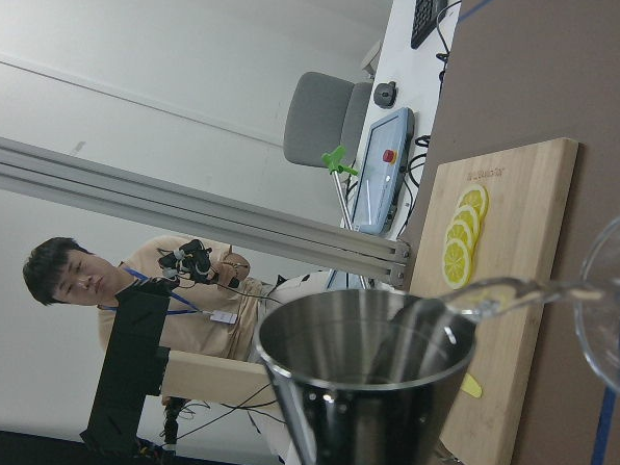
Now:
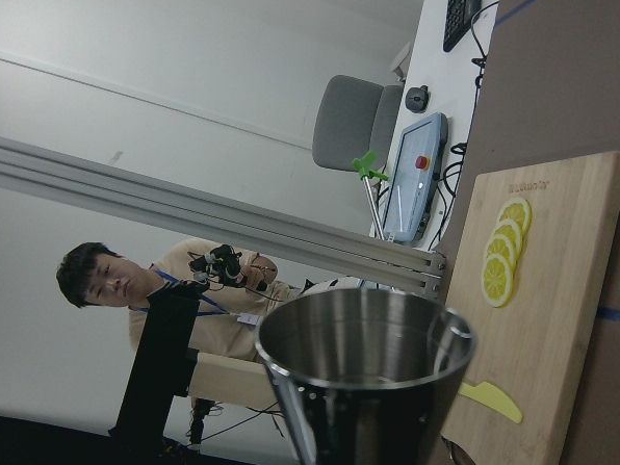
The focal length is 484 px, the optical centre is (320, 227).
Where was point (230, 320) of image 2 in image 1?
[203, 319]
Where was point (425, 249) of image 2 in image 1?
[393, 239]
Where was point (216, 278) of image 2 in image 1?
[187, 275]
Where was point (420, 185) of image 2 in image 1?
[387, 178]
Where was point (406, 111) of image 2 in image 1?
[374, 107]
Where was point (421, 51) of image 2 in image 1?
[390, 48]
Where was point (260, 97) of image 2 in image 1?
[230, 93]
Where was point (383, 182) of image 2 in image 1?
[352, 177]
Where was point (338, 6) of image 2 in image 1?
[308, 4]
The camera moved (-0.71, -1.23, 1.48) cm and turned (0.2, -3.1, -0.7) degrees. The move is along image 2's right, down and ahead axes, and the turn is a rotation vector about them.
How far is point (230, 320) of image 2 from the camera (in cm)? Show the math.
Match in image 1: (203, 319)
Lens distortion: small
Corrected for the turn = (203, 319) rotated by (-0.2, 3.1, 0.7) degrees = (229, 318)
Disparity in y = 318 - 320 = -2 px, too small to triangulate
Depth by eye ≈ 173.2 cm
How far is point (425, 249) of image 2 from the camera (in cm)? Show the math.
Match in image 1: (393, 239)
Lens distortion: small
Corrected for the turn = (393, 239) rotated by (-0.2, 3.1, 0.7) degrees = (420, 242)
Disparity in y = 242 - 249 = -7 px, too small to triangulate
Depth by eye ≈ 104.2 cm
